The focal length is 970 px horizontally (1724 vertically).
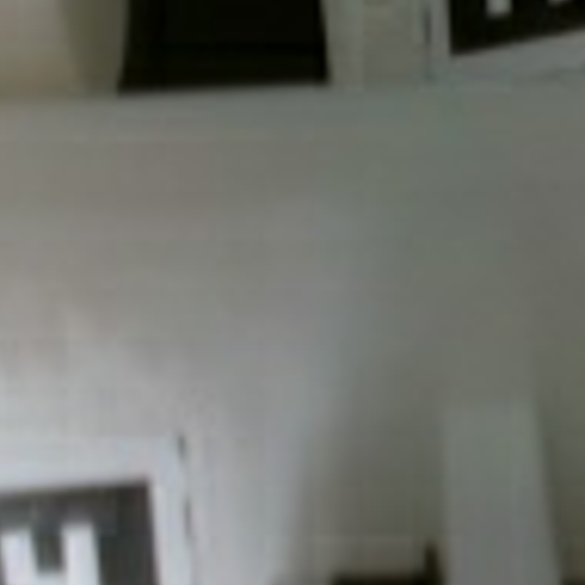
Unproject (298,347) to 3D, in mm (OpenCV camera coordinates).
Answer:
(0, 2, 74)

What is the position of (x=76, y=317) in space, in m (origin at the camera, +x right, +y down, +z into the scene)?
(-0.016, 0.001, 0.075)

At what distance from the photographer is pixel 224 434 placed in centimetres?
7.6

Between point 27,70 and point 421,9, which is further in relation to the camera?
point 421,9

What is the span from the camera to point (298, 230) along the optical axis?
0.072 m

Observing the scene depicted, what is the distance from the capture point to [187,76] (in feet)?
0.441

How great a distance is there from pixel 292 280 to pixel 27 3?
3.5cm

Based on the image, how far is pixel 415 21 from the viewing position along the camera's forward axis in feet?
0.384

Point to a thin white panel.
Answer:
[495,514]

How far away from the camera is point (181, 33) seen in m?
0.133

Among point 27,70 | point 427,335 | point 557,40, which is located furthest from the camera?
point 557,40

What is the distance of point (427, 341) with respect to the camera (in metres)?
0.072

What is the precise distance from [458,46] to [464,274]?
50 millimetres

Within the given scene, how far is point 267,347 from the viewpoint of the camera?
7.4 centimetres

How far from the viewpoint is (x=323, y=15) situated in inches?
4.67

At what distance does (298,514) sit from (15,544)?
2.2 centimetres

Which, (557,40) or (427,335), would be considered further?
(557,40)
